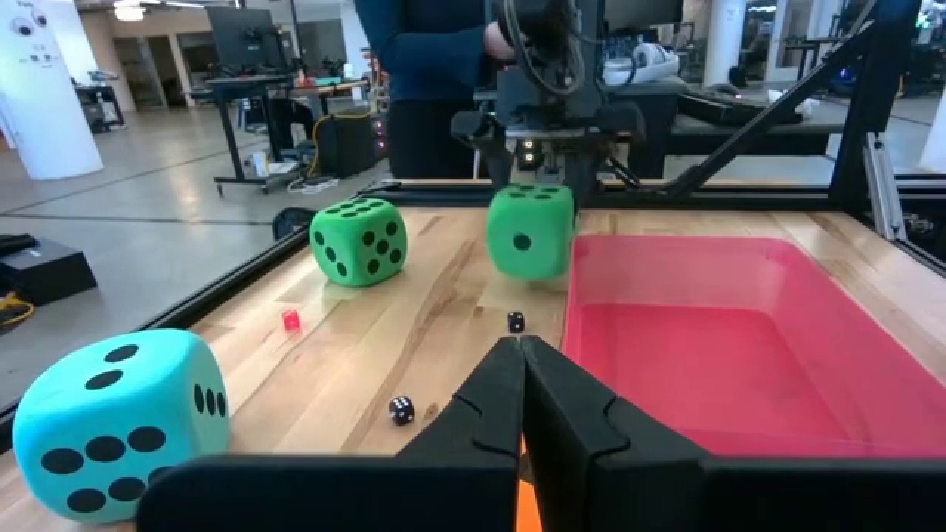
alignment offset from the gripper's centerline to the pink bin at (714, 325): Right 8 inches, down 5 inches.
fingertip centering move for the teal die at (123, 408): Left 8 inches, down 4 inches.
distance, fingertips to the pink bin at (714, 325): 14 inches.
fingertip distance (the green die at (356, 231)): 16 inches.
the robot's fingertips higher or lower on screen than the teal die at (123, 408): Higher.
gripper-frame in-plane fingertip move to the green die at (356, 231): Left 5 inches, down 3 inches.
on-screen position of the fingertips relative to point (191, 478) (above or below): Above.
